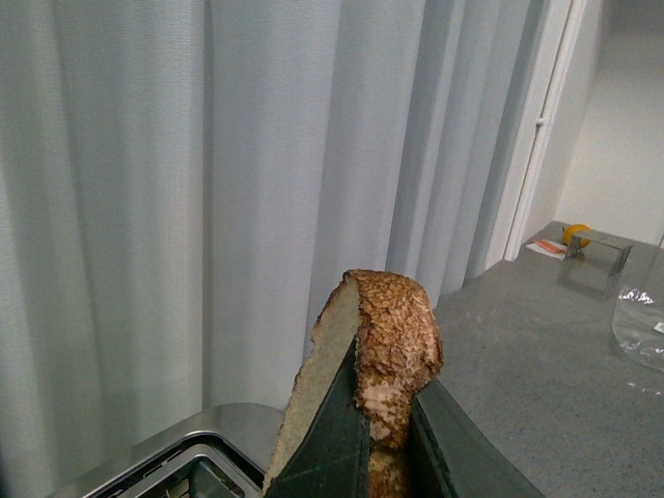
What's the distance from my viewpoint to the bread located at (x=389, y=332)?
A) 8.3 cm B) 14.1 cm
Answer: A
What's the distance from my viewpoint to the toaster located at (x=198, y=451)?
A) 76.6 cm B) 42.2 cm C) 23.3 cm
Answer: C
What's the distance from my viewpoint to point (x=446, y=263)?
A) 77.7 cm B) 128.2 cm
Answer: A
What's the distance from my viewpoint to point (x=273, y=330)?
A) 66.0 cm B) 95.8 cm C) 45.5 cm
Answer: C
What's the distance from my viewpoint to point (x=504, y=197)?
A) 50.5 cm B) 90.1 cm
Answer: B
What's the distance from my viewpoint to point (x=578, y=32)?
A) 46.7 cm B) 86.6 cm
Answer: B
